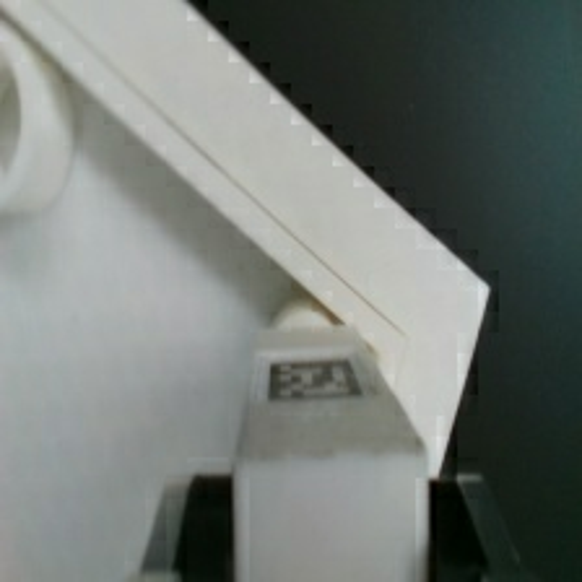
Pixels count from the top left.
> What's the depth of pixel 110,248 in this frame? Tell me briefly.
15.8 cm from the camera.
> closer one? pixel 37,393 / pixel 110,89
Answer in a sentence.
Pixel 110,89 sits closer.
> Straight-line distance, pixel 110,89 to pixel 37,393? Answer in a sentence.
It comes to 7.9 cm.
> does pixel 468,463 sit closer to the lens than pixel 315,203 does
no
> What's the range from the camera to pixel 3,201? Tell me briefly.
Close to 13.5 cm.
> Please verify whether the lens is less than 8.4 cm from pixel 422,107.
no
